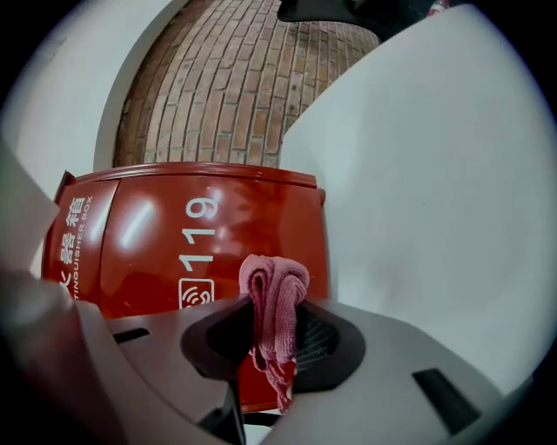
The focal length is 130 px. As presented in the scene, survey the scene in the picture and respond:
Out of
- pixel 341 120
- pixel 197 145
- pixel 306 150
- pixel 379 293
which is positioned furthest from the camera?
pixel 197 145

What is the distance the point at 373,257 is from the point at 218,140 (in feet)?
1.802

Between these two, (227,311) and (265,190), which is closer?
(227,311)

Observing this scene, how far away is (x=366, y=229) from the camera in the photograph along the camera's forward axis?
131 mm

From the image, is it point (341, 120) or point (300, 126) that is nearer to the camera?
point (341, 120)

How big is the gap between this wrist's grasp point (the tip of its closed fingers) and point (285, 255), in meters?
0.048

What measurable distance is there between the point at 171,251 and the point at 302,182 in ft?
0.603

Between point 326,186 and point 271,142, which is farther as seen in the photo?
point 271,142

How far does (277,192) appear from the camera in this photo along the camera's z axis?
0.542ft

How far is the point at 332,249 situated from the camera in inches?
7.03

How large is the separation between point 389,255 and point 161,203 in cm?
25.2

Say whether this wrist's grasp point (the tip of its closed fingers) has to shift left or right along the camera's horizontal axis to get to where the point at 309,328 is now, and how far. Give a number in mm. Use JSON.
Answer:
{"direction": "right", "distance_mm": 28}

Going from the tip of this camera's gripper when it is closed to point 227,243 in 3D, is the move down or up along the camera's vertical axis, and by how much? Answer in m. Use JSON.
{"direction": "up", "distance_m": 0.036}

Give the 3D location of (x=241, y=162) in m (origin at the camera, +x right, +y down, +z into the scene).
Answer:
(-0.127, -0.243, 0.447)

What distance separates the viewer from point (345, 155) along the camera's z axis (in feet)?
0.521

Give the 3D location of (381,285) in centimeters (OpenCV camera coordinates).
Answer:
(10.7, 5.9, 10.6)

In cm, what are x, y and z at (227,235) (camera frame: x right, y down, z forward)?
(-5.1, 0.8, 13.5)

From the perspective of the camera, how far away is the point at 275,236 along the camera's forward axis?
148 mm

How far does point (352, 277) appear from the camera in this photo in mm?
141

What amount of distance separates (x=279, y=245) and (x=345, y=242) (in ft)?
0.287

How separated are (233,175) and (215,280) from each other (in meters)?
0.125

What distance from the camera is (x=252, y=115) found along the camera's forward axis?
0.402m

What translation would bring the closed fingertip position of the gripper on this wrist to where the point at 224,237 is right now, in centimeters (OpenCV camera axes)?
(-4.8, -4.3, 2.7)

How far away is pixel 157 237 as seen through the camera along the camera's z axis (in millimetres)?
114

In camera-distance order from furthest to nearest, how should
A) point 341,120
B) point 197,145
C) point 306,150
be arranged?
point 197,145
point 306,150
point 341,120

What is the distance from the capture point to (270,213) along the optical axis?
155 mm

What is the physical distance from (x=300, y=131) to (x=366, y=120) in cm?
22.3
